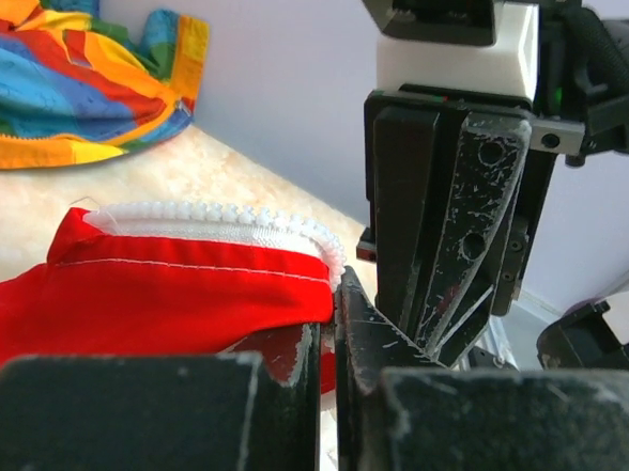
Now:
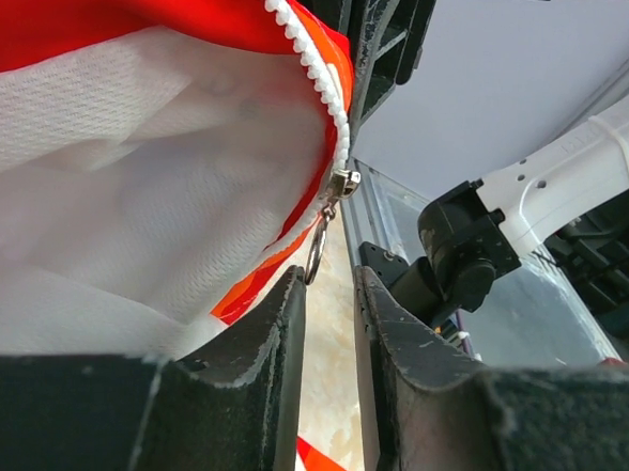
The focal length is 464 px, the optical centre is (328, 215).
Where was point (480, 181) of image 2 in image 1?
[606, 304]
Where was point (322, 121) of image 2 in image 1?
moved
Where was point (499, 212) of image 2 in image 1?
out of view
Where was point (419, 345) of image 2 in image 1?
on the gripper
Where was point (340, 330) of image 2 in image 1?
hidden
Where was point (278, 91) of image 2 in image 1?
moved
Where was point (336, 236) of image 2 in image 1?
hidden
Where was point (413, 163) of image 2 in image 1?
hidden
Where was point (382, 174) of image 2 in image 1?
hidden
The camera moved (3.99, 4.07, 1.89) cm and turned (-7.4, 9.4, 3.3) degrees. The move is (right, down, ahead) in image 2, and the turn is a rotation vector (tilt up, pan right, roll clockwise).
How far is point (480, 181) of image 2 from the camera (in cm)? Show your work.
Match in image 1: (606, 304)
Lens distortion: small
With the camera's turn undone = (606, 304) rotated by (7.4, -9.4, -3.3) degrees = (511, 226)
Shift in y = 226 - 181 = 45 px
Pixels from centre = 226 - 215 = 11 px
Depth = (focal length · move down - pixels from centre · move ahead) / shift = (464 · 4.07 - 11 · 1.89) / 45 = (1888.48 - 20.79) / 45 = 1867.69 / 45 = 41.5 cm
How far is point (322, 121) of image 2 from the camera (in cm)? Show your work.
Match in image 1: it moved, so can't triangulate
Estimated depth ≈ 12.7 cm
